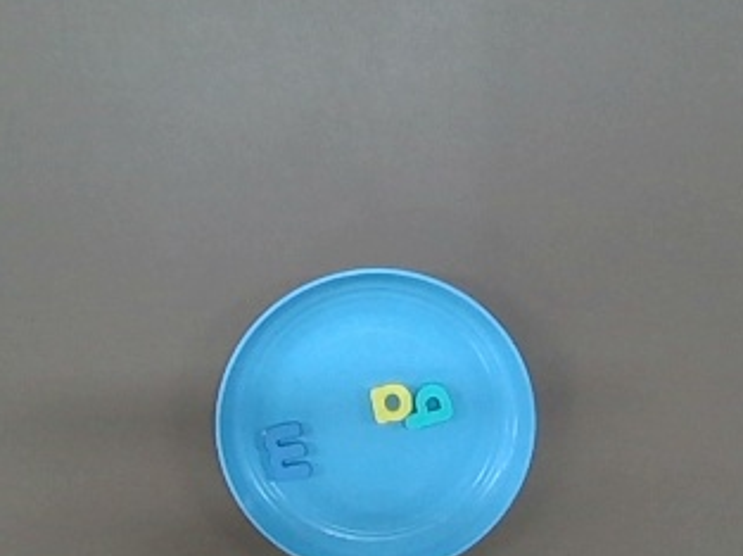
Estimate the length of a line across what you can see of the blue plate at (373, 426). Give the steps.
True size ≈ 19.7 cm
Opposite edges: (217, 422), (535, 422)
Apparent size = 535 - 217 = 318 px
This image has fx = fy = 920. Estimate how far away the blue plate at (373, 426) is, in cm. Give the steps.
Depth = focal length × true size / apparent size = 920 × 19.7 / 318 = 57.0 cm
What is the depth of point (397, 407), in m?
0.586
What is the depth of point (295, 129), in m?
0.557
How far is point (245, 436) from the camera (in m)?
0.580
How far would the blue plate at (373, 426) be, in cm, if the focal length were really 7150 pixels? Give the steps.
Depth = focal length × true size / apparent size = 7150 × 19.7 / 318 = 442.9 cm
